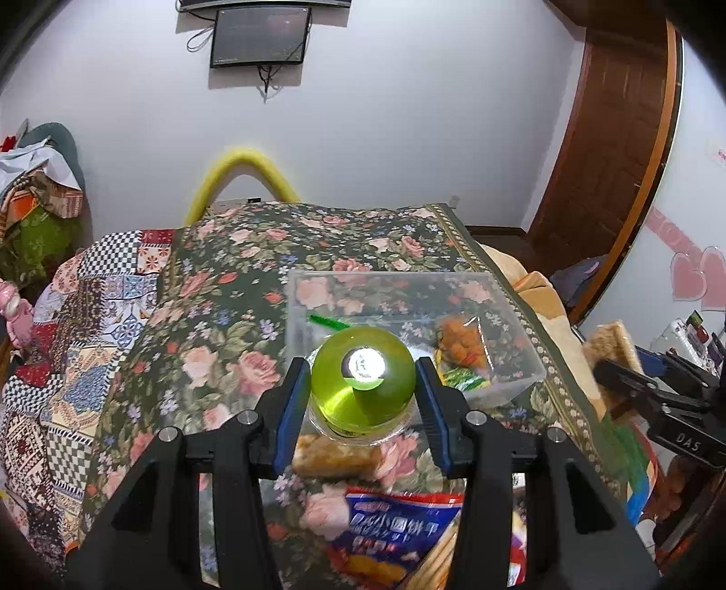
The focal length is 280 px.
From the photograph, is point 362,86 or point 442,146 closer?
point 362,86

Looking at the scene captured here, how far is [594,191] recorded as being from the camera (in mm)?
1338

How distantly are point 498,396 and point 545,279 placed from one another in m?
0.35

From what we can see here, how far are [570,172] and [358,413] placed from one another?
2.25 meters

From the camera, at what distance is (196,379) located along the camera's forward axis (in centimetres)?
24.8

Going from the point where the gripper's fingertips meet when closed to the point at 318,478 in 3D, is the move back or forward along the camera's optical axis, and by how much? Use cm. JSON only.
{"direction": "forward", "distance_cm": 7.8}

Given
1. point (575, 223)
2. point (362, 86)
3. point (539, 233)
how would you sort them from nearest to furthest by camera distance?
point (362, 86) < point (575, 223) < point (539, 233)

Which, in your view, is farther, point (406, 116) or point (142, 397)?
point (406, 116)

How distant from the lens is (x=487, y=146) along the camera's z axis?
1.45 meters

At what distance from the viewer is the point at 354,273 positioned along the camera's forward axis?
0.30 m

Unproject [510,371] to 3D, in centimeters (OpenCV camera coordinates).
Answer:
(17.1, 9.1, 28.7)

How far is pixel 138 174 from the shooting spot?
88.3 centimetres

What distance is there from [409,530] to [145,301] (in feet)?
2.40

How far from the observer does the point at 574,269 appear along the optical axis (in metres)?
1.41

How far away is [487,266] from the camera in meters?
0.49

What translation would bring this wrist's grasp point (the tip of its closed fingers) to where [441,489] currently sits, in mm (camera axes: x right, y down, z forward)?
(70, 143, 71)

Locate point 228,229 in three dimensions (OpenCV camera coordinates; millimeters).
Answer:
(-259, -121, 480)

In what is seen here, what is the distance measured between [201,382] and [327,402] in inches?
8.79

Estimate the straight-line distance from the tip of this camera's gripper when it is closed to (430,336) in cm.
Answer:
23.0

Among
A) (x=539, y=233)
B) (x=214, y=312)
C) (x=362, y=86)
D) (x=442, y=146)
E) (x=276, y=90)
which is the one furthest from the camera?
(x=539, y=233)

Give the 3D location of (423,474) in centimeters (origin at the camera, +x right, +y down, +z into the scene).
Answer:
(5.4, 16.6, 21.3)

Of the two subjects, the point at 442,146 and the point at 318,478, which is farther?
the point at 442,146

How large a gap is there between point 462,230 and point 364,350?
21.94 inches

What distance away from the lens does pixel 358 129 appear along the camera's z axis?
1.18m

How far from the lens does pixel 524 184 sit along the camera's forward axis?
5.841 ft

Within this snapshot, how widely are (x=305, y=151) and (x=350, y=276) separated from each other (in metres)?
1.11

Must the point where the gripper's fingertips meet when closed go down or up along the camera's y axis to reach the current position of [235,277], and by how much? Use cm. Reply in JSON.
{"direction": "up", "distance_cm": 5.6}
